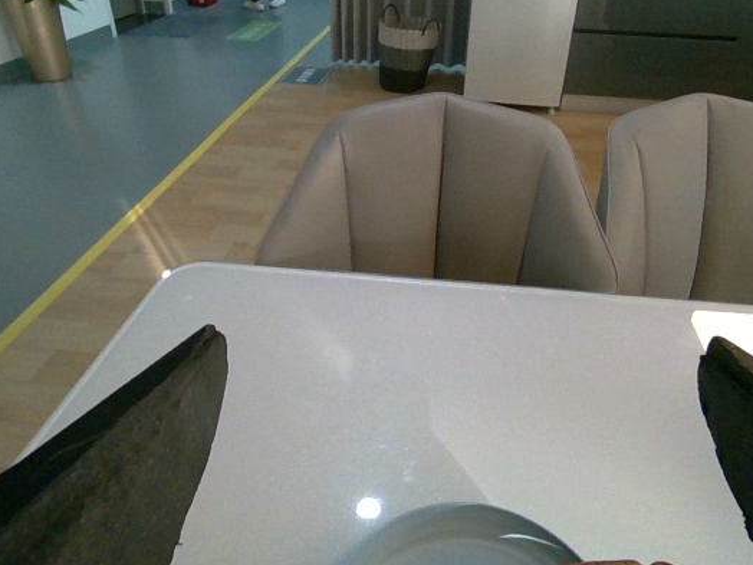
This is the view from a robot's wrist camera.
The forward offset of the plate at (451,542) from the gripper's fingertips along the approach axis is 178 millimeters.
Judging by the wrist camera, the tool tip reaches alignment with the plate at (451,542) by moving down.
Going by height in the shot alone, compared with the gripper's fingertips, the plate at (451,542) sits lower.
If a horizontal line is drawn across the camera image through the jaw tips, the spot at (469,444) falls below it.
